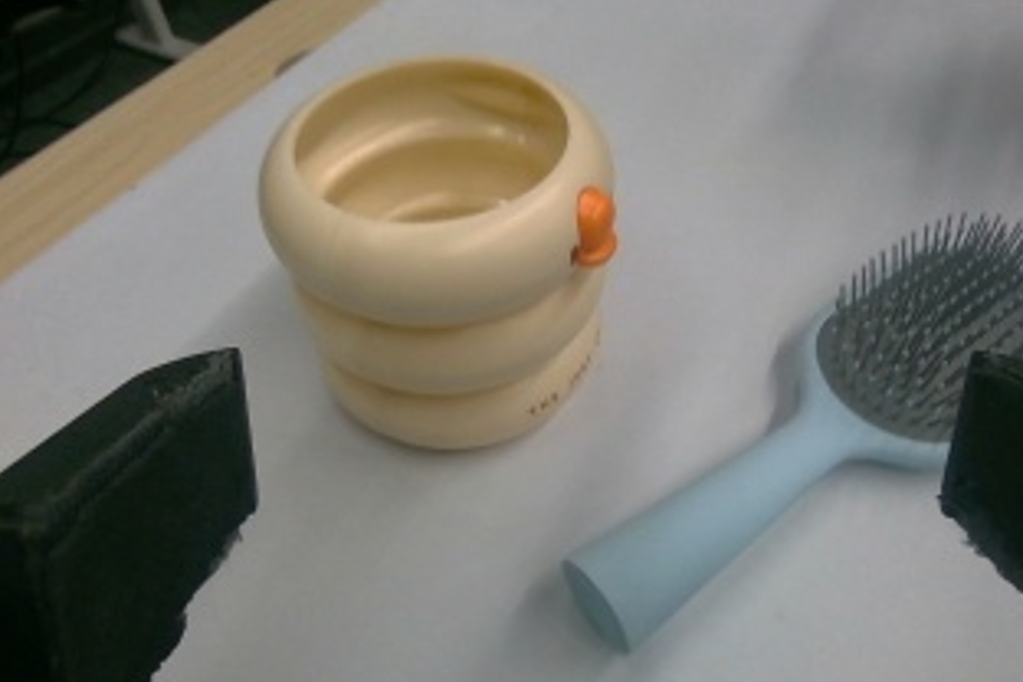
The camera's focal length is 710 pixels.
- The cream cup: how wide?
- 95 mm.
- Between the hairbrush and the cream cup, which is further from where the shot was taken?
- The hairbrush.
